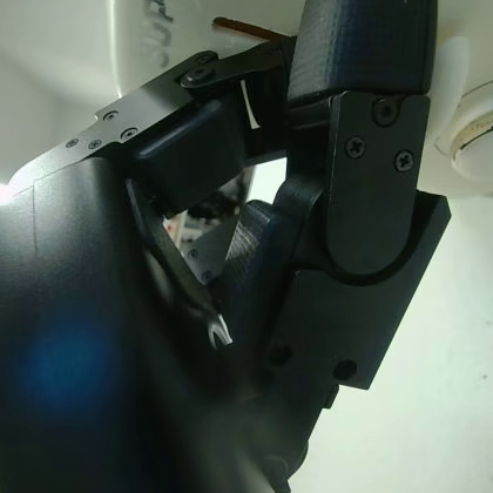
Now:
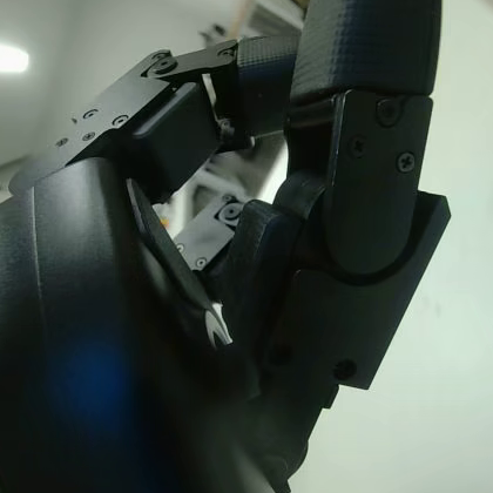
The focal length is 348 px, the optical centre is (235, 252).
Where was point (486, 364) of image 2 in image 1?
[396, 422]
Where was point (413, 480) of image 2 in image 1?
out of view
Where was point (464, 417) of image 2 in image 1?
[391, 482]
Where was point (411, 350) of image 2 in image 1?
[345, 418]
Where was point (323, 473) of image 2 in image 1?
out of view
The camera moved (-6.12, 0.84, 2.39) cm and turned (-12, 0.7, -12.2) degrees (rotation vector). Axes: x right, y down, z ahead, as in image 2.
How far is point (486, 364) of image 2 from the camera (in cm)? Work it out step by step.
Match in image 1: (396, 422)
Lens distortion: small
With the camera's turn undone = (396, 422) rotated by (12, -0.7, 12.2) degrees = (349, 365)
Shift in x = 349 - 486 = -137 px
Pixels from centre = 349 - 235 = 114 px
Depth = (focal length * move right - pixels from centre * move ahead) / shift = (348 * (-6.12) - 114 * 2.39) / (-137) = (-2129.76 - 272.46) / (-137) = -2402.22 / (-137) = 17.5 cm
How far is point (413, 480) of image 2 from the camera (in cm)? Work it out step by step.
Match in image 1: out of view, so can't triangulate
Depth ≈ 18.8 cm
